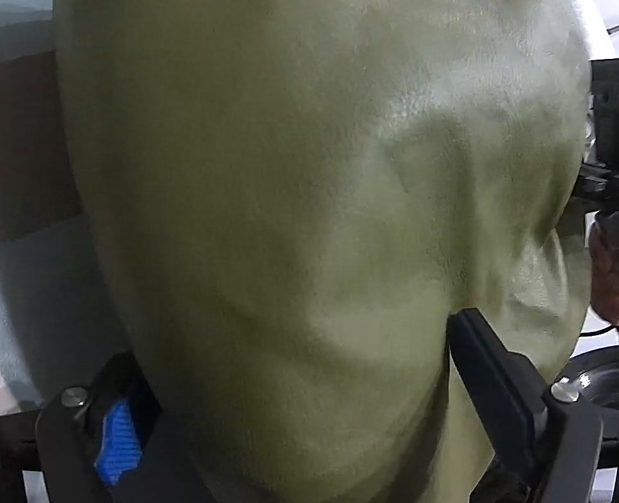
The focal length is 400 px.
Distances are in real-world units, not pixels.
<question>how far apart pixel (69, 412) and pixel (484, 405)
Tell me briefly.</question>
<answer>Looks like 9.9 cm.</answer>
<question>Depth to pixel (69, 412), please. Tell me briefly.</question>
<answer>It's about 7.1 cm away.</answer>
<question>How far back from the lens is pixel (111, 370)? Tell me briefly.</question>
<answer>Its depth is about 8.8 cm.</answer>
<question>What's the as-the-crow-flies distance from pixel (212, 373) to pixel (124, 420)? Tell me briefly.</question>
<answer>Best guess: 2.8 cm.</answer>
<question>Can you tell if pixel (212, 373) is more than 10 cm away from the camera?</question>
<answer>no</answer>
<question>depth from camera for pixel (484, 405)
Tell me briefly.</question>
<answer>Somewhere near 9.0 cm.</answer>
